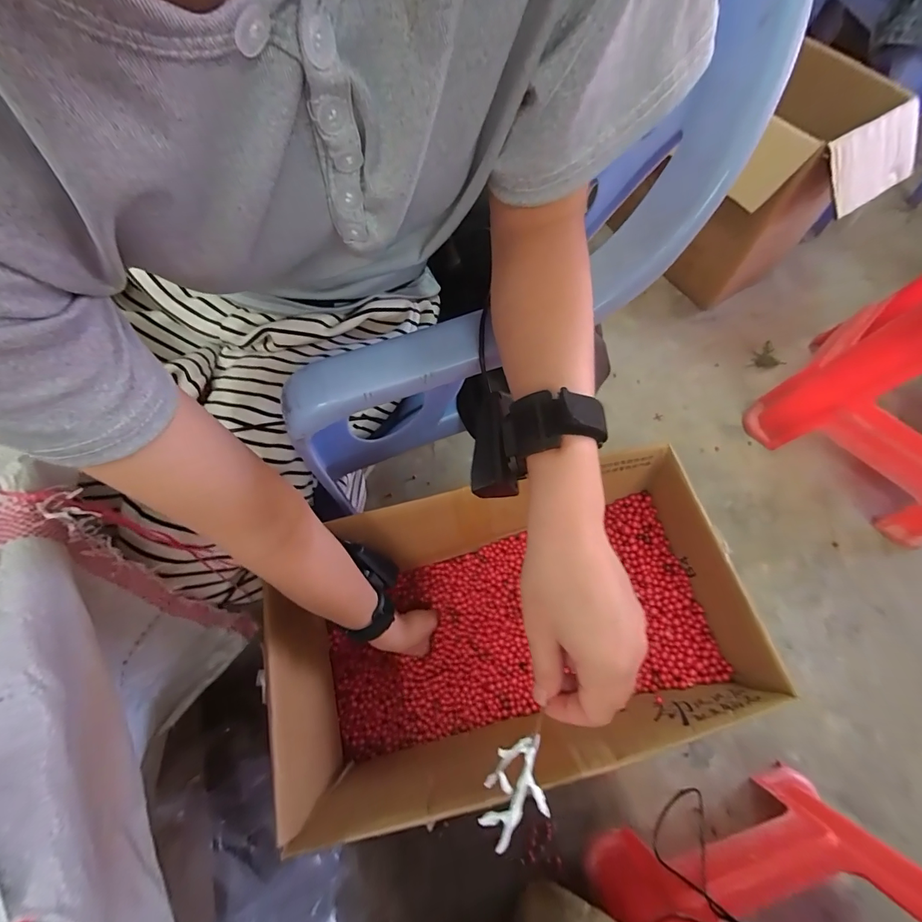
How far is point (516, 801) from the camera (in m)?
0.209
